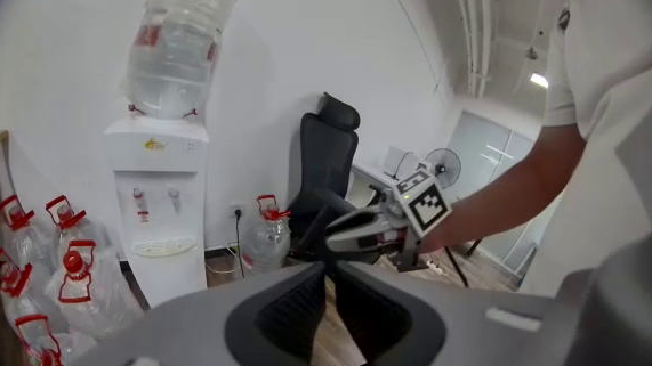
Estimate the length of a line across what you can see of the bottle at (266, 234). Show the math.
Real span ~ 23.0 cm
Edges: (243, 234), (289, 234)
Apparent span = 289 - 243 = 46 px
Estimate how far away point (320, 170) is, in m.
0.97
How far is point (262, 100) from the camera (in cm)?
74.2
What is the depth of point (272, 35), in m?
0.62
